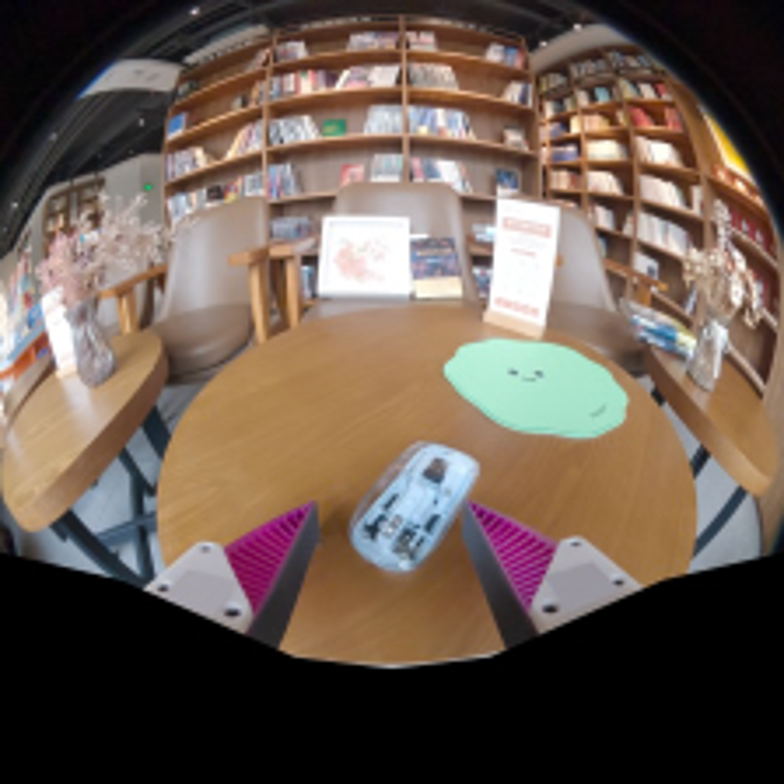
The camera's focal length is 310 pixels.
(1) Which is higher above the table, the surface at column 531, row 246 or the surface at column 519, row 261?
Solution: the surface at column 531, row 246
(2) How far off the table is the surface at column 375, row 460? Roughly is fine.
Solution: approx. 0 millimetres
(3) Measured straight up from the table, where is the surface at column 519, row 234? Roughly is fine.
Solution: approx. 163 millimetres
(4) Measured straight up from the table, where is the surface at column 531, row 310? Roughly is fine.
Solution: approx. 40 millimetres
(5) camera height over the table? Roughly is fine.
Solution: approx. 191 millimetres
